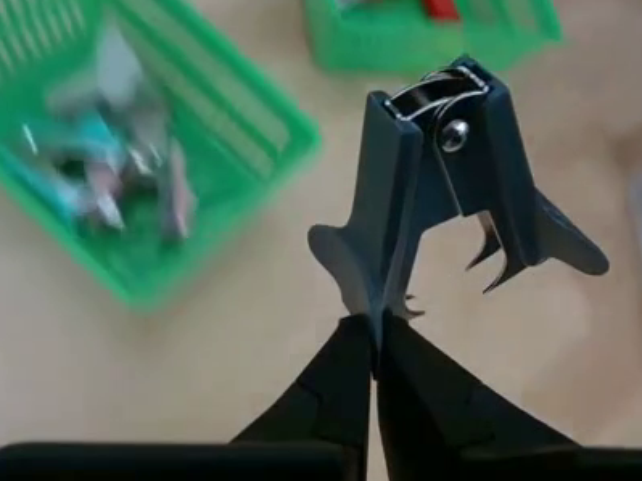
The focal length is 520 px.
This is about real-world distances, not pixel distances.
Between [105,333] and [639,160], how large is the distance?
387 millimetres

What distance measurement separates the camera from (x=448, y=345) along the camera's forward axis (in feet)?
0.940

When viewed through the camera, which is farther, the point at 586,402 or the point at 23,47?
the point at 586,402

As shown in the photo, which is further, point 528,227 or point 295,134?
point 295,134

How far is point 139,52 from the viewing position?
0.266m

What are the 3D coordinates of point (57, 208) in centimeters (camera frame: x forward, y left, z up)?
(22.1, 11.2, 1.4)

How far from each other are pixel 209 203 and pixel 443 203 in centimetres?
18.1

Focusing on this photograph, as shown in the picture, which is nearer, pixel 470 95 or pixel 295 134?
pixel 470 95

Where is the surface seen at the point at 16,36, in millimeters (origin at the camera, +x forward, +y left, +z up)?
(240, 141, 94)

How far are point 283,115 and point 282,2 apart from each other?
131mm

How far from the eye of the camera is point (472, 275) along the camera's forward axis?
1.006 feet

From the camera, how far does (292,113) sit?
0.773 feet

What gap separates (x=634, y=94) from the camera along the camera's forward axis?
41.8cm

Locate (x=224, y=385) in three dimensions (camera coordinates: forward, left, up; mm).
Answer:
(242, 45, -68)

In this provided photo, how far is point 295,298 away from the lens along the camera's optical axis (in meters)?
0.267

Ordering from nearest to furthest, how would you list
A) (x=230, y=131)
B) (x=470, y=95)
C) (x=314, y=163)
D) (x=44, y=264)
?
1. (x=470, y=95)
2. (x=44, y=264)
3. (x=230, y=131)
4. (x=314, y=163)

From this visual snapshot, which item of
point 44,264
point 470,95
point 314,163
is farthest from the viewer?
point 314,163

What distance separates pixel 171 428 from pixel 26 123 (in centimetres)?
16.0

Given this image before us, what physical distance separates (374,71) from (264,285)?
6.20 inches

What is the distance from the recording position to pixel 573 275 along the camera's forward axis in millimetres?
332

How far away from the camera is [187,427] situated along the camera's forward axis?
0.756 ft

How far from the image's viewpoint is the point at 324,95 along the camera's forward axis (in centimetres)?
31.6

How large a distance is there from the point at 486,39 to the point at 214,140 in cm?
17.1
